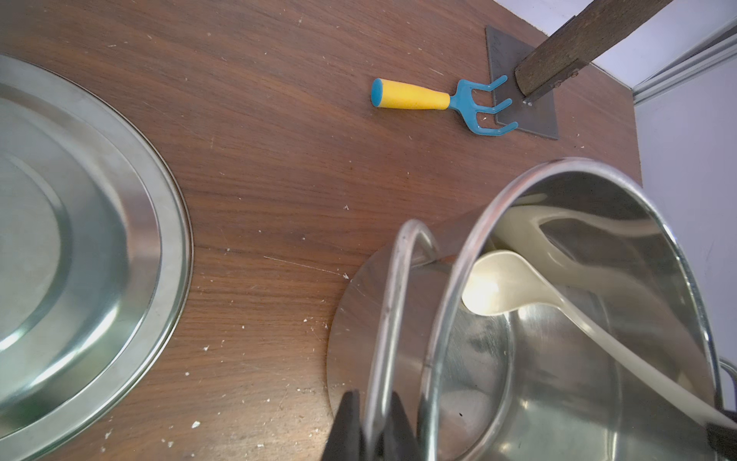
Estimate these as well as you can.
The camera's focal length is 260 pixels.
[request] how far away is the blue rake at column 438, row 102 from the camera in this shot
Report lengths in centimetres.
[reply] 32.8 centimetres
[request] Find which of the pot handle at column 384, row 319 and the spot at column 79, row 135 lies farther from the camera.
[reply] The spot at column 79, row 135
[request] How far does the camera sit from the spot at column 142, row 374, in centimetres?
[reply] 19.1 centimetres
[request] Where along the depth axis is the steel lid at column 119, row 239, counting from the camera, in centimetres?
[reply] 19.1 centimetres
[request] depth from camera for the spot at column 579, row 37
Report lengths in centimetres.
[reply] 33.2 centimetres
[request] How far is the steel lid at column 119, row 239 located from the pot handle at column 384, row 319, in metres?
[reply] 0.219 metres
